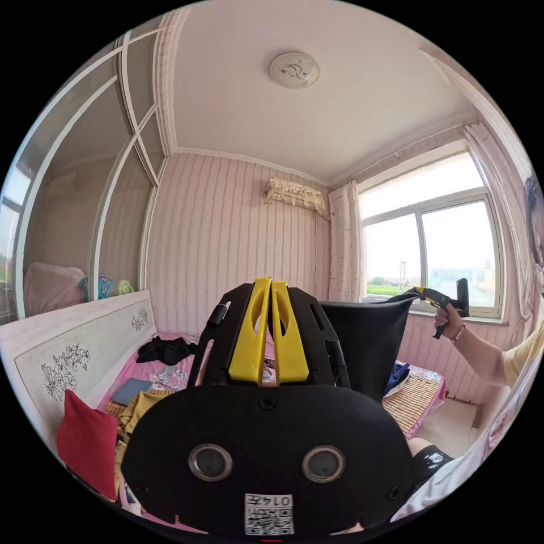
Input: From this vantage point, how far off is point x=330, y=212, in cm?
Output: 290.8 cm
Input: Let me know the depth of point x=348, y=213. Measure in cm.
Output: 254.4 cm
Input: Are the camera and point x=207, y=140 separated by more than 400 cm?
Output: no
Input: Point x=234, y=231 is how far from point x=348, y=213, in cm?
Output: 198.8 cm
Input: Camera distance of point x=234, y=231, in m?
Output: 2.152 m
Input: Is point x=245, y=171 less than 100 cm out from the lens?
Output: no
